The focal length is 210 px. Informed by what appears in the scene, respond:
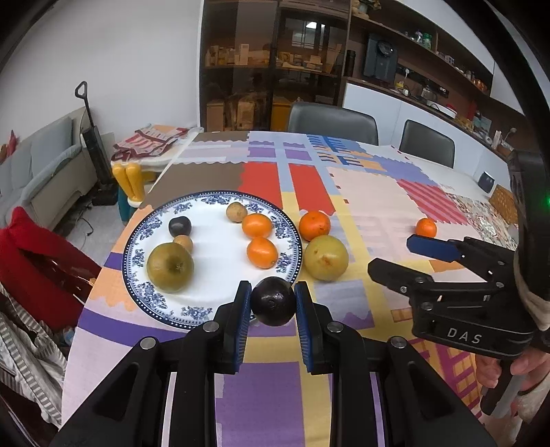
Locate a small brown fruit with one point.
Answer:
(183, 242)

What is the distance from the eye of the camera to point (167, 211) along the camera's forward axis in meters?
0.277

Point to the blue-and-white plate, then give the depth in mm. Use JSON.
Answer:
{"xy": [220, 210], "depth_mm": 296}

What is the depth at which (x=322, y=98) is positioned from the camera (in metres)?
1.186

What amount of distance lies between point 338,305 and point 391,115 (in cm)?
130.9

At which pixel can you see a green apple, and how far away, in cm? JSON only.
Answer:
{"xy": [170, 267], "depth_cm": 17.4}

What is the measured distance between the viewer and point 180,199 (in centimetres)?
29.5

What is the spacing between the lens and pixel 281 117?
44.26 inches

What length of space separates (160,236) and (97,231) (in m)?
1.517

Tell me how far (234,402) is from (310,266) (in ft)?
0.499

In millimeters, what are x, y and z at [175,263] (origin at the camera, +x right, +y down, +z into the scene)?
(-89, 27, 179)

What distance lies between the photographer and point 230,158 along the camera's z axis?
0.443 meters

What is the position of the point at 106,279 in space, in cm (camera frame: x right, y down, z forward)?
(-19.6, 5.3, 18.9)

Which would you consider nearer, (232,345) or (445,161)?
(232,345)

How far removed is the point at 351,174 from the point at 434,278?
289 millimetres

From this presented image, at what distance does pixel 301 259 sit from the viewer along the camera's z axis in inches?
9.00

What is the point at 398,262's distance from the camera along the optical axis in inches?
9.99

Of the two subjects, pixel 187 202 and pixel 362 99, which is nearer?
pixel 187 202

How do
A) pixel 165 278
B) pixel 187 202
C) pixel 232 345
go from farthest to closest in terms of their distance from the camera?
pixel 187 202 > pixel 165 278 > pixel 232 345

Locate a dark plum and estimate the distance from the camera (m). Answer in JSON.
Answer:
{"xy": [272, 301], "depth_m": 0.103}

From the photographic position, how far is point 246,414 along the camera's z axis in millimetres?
122
